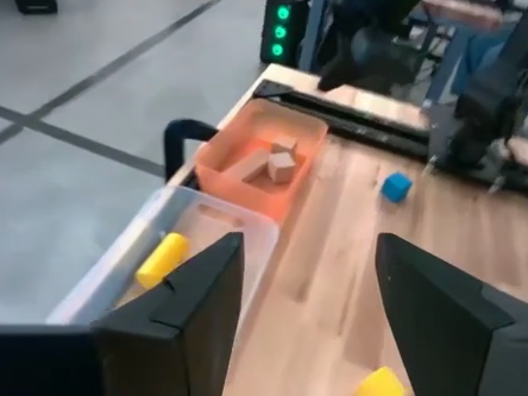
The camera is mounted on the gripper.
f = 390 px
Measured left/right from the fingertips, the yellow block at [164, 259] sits 14 cm left.
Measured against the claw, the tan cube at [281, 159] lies left.
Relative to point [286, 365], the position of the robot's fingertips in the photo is higher.
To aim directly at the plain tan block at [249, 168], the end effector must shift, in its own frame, down.
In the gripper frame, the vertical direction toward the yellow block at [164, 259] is down.
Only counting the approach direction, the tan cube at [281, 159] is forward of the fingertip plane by 43 cm.
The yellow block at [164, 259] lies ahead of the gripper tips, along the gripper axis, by 26 cm.
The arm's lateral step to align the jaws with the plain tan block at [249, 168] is 6 cm left.
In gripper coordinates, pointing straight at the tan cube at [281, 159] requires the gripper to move down.
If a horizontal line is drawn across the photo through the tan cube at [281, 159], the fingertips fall below it.
